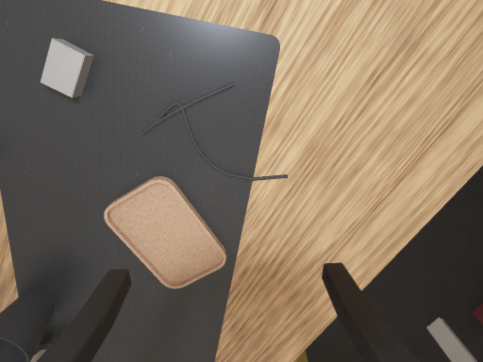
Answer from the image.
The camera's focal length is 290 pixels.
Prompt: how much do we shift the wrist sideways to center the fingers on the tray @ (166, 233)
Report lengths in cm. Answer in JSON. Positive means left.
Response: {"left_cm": 9.2}

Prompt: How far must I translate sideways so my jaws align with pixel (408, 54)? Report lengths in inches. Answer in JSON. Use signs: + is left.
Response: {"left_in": -8.1}

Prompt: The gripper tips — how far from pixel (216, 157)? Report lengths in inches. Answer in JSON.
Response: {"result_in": 9.6}

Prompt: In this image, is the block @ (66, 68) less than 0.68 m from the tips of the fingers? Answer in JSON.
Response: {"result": true}

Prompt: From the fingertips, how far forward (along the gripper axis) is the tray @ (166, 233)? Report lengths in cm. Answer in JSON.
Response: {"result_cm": 24.0}

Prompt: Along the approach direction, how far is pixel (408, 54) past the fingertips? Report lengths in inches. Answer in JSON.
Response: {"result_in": 9.6}

